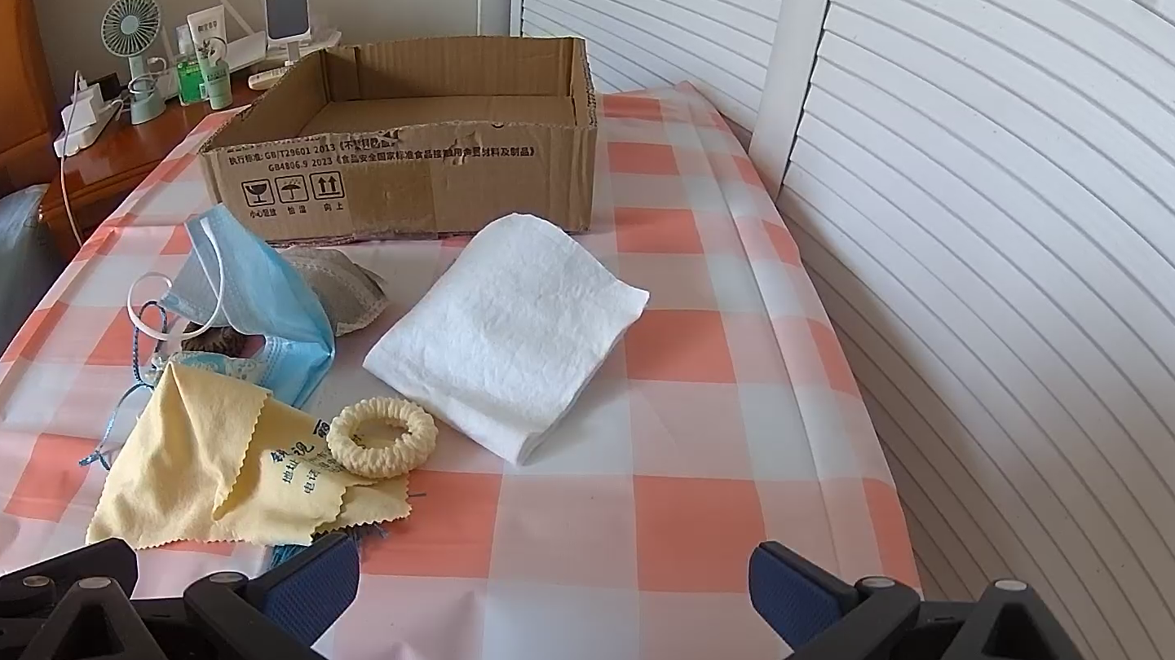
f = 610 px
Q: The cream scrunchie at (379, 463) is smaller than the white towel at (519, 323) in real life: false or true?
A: True
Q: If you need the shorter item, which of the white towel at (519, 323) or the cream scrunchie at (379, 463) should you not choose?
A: The white towel
